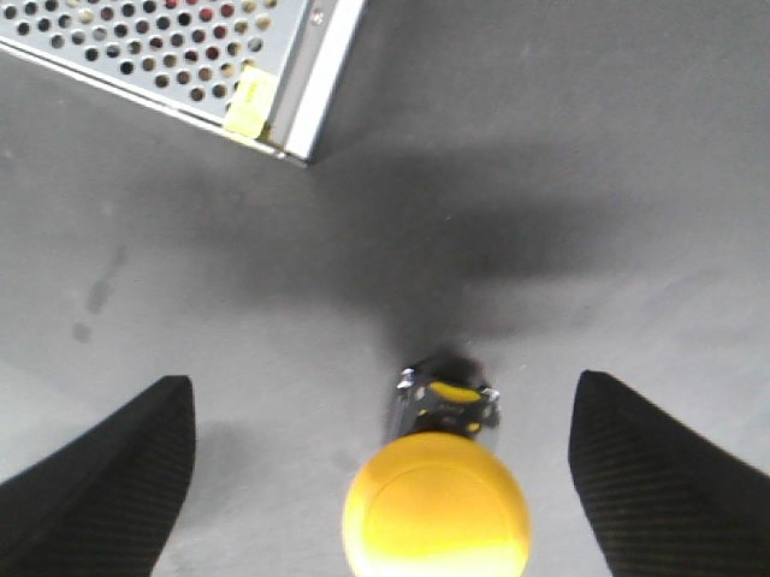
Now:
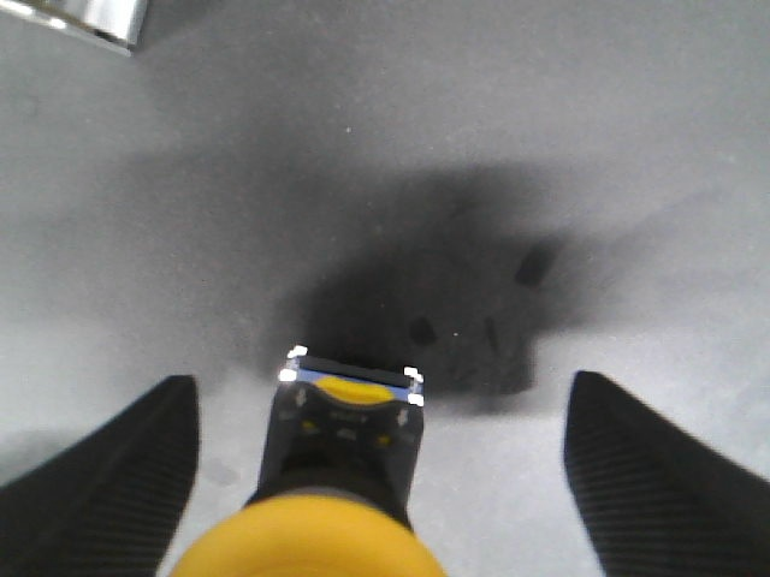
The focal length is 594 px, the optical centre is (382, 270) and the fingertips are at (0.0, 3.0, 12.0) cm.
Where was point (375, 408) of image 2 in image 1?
[469, 403]
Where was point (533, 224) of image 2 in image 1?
[582, 287]
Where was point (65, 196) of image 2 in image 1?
[258, 264]
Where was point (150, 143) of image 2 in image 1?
[315, 228]
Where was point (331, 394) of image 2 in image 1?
[440, 393]
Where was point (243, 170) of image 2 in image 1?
[375, 245]
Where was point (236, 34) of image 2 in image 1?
[375, 154]
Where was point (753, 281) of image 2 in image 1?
[753, 337]
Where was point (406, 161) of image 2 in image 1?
[488, 239]
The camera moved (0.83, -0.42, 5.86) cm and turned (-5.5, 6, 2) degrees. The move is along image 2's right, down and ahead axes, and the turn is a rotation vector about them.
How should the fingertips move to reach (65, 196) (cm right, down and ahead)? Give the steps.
Match in image 1: (258, 264)
Lens distortion: small
Corrected for the turn = (258, 264) rotated by (5.5, -6, -2) degrees = (189, 211)
Shift in x = 189 - 65 = 124 px
Pixels from centre = 189 - 382 = -193 px
Depth = (focal length * move right - pixels from centre * move ahead) / shift = (594 * 0.83 - (-193) * 5.86) / 124 = (493.02 - (-1130.98)) / 124 = 1624 / 124 = 13.1 cm
Right of the camera = (x - centre x) * depth / focal length = (65 - 382) * 13.1 / 594 = -7.0 cm
Down from the camera = (y - centre y) * depth / focal length = (196 - 270) * 13.1 / 594 = -1.6 cm
Offset = (right, down, depth) - fingertips = (-7.0, -1.6, 13.1) - (0.0, 3.0, 12.0) = (-7.0, -4.6, 1.1) cm
Would the fingertips close on that exact spot? no
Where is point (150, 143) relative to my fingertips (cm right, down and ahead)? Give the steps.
Match in image 1: (315, 228)
Lens distortion: small
Corrected for the turn = (315, 228) rotated by (5.5, -6, -2) degrees = (247, 172)
Shift in x = 247 - 150 = 97 px
Pixels from centre = 247 - 382 = -135 px
Depth = (focal length * move right - pixels from centre * move ahead) / shift = (594 * 0.83 - (-135) * 5.86) / 97 = (493.02 - (-791.1)) / 97 = 1284.12 / 97 = 13.2 cm
Right of the camera = (x - centre x) * depth / focal length = (150 - 382) * 13.2 / 594 = -5.2 cm
Down from the camera = (y - centre y) * depth / focal length = (143 - 270) * 13.2 / 594 = -2.8 cm
Offset = (right, down, depth) - fingertips = (-5.2, -2.8, 13.2) - (0.0, 3.0, 12.0) = (-5.2, -5.8, 1.2) cm
Would the fingertips close on that exact spot? no
